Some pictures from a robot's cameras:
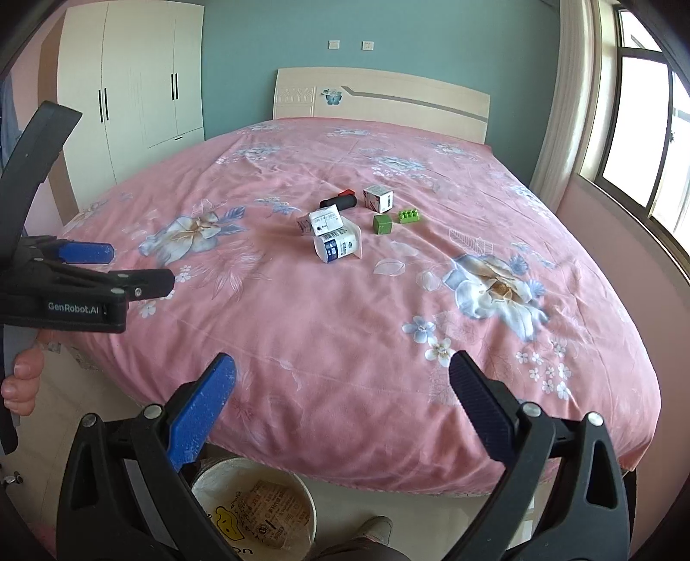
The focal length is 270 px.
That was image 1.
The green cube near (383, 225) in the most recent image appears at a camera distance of 513 millimetres.
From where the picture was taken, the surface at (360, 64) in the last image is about 1611 millimetres away.
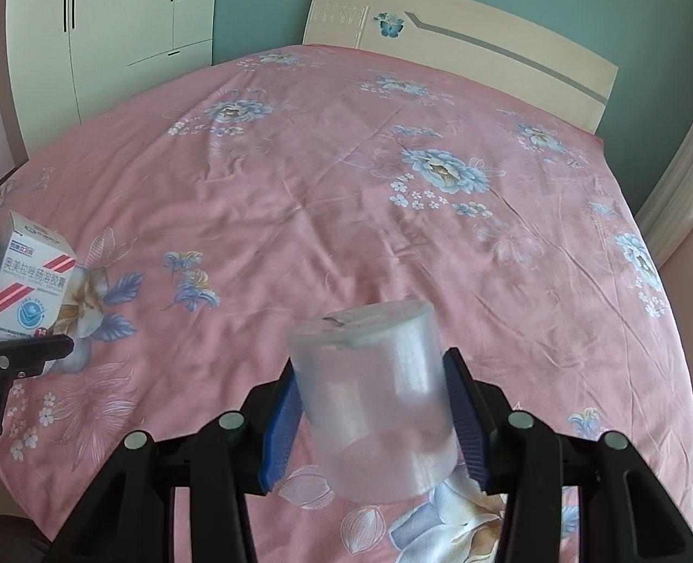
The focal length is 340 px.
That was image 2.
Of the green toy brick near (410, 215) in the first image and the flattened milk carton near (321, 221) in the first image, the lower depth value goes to the flattened milk carton.
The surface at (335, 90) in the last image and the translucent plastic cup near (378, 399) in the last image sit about 1200 millimetres from each other.
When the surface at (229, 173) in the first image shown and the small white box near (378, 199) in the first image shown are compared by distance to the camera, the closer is the small white box near (378, 199) in the first image shown.
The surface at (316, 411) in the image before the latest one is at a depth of 262 millimetres.
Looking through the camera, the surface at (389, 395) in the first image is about 267 millimetres away.
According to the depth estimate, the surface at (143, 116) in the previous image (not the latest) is 1380 millimetres from the camera.
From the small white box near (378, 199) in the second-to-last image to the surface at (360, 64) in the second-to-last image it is 1889 millimetres.
